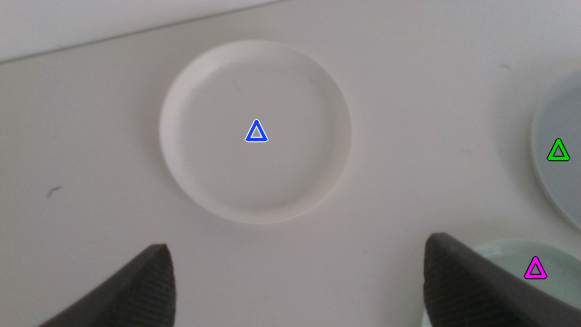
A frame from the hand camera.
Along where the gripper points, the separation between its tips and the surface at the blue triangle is 304 millimeters.
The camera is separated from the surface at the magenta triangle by 373 millimeters.
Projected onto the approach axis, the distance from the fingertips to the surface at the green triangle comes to 296 millimeters.
